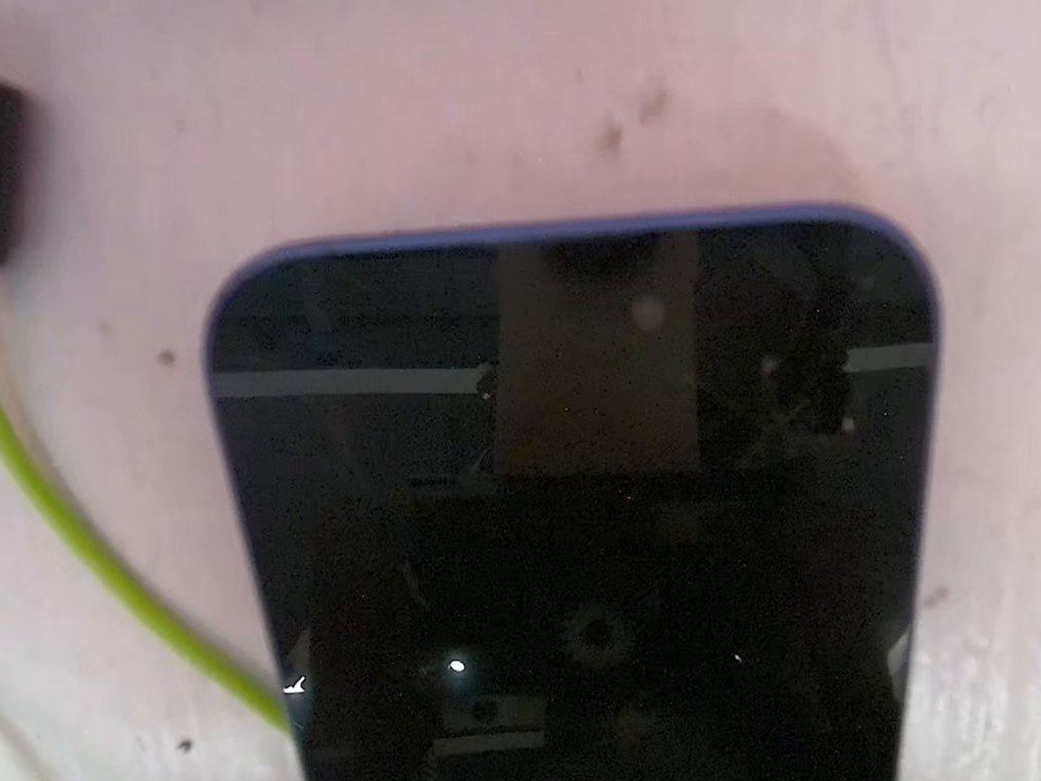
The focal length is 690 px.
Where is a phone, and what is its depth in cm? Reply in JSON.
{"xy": [574, 444], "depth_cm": 6.9}
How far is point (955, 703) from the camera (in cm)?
9.2
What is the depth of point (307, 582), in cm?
7.4
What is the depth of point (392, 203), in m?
0.072
